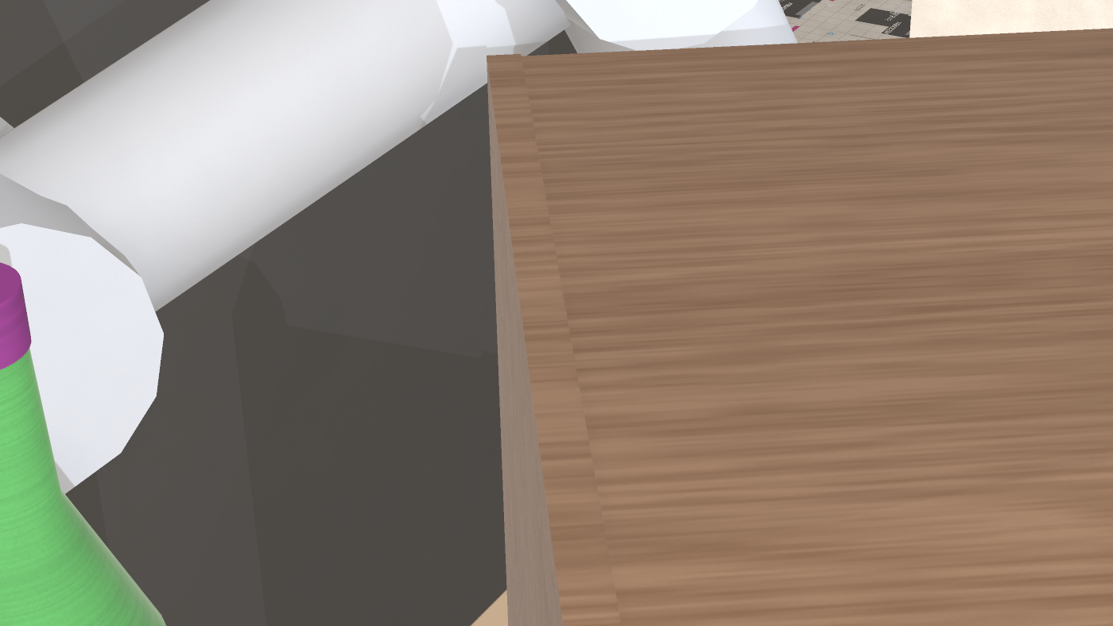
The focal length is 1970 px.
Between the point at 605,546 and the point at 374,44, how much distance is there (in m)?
0.283

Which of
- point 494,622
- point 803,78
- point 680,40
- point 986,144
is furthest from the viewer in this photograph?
point 494,622

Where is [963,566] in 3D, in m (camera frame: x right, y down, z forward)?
(0.071, 0.045, 0.347)

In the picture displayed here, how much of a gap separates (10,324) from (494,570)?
2.857 ft

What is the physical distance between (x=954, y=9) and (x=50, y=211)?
0.724 metres

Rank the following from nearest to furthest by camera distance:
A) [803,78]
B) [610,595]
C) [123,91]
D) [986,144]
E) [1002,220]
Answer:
1. [610,595]
2. [1002,220]
3. [986,144]
4. [803,78]
5. [123,91]

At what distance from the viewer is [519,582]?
53.0 cm

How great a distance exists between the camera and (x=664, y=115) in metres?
0.523

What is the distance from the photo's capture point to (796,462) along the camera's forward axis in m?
0.376

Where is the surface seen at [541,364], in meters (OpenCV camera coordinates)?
(-0.003, 0.011, 0.410)

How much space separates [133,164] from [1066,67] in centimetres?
26.9

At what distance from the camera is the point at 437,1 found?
604mm

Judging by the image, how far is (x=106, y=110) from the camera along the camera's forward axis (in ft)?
1.924

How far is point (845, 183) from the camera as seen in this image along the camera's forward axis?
0.484m

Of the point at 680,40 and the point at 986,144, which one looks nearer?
the point at 986,144

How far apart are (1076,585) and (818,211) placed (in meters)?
0.151

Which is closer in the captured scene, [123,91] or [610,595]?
[610,595]

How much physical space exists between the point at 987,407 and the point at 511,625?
0.263 m

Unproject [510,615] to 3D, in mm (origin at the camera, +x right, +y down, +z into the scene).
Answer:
(-14, 96, 625)

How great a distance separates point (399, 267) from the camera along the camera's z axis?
1.133 m

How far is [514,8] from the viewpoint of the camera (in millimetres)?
616

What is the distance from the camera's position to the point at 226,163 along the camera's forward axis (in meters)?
0.589
